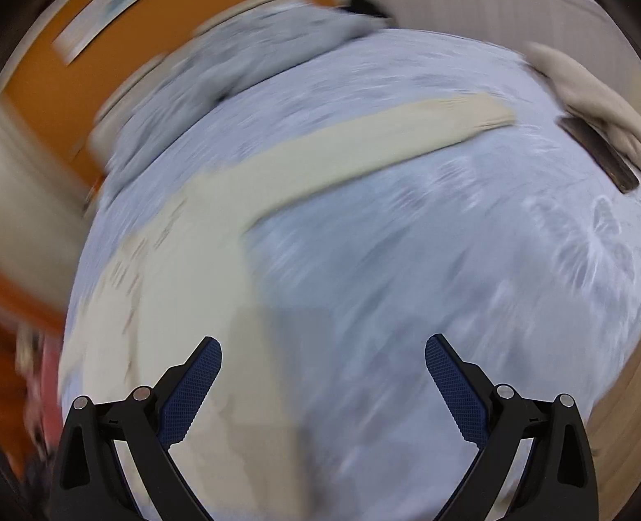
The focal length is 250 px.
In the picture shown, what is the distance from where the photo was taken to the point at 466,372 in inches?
2.97

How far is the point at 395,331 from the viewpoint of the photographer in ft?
0.629

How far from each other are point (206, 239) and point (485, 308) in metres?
0.354

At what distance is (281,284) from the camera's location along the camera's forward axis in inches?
10.08

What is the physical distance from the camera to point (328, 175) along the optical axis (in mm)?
318

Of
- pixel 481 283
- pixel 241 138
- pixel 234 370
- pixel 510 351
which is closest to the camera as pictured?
pixel 510 351

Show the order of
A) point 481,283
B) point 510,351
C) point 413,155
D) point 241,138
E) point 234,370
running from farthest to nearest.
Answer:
point 241,138, point 413,155, point 234,370, point 481,283, point 510,351

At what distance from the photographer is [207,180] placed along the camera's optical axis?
0.459m

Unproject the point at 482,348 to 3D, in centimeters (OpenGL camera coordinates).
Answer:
(12.2, -6.5, -15.6)

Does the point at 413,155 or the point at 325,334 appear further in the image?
the point at 413,155

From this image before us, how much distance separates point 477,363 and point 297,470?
163 millimetres

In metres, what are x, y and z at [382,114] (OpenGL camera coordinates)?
(0.099, 0.238, -0.359)

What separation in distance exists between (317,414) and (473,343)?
13.4 centimetres

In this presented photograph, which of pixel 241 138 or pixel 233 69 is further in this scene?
pixel 233 69

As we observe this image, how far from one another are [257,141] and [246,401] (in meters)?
0.454

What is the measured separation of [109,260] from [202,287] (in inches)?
18.44

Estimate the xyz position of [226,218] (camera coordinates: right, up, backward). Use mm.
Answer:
(-138, 62, -356)

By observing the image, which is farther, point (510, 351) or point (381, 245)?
point (381, 245)

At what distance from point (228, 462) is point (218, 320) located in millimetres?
151

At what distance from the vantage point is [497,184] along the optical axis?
220mm

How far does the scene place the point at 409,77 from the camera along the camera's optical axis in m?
0.412

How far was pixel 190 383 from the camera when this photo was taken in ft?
0.260

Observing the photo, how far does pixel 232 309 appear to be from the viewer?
0.854ft
